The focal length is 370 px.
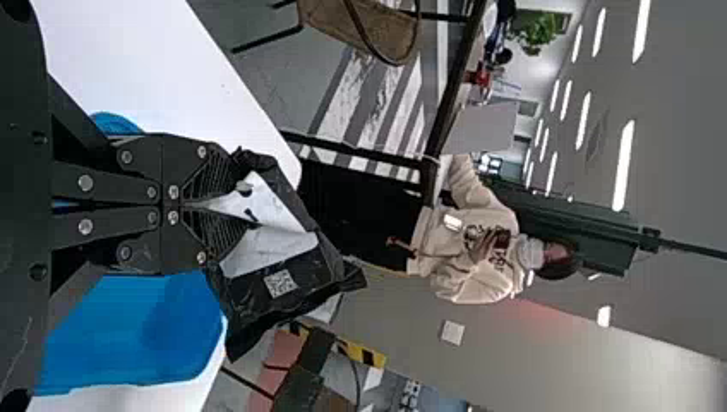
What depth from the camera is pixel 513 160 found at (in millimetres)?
8989

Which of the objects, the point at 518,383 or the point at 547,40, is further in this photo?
the point at 547,40

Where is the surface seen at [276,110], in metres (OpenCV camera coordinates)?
(-0.479, -0.517, 2.038)

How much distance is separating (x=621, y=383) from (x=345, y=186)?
1900 mm

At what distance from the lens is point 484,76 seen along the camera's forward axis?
171.3 centimetres

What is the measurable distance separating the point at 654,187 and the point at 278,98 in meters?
3.71

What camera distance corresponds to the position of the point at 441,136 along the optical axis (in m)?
1.41

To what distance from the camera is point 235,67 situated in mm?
1662

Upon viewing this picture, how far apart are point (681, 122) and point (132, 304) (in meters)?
4.57

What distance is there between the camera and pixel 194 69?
0.48 metres

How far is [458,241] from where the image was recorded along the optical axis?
166.7 cm

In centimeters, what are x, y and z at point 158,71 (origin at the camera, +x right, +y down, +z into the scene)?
(-24.1, -15.6, 43.1)

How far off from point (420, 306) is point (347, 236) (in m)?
0.93

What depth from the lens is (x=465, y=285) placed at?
1.64 metres

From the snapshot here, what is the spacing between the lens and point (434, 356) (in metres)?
2.35

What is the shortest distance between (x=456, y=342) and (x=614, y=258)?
1060 millimetres

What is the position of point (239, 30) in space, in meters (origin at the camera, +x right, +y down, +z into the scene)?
(-0.548, -0.767, 1.619)

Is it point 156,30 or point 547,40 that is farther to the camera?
point 547,40

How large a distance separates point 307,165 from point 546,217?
47.97 inches

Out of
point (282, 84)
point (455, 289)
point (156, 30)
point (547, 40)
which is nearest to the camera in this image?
point (156, 30)

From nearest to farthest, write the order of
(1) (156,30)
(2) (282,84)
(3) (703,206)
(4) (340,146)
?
(1) (156,30) → (4) (340,146) → (2) (282,84) → (3) (703,206)

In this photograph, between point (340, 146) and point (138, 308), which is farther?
point (340, 146)

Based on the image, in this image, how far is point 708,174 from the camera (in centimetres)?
292.6
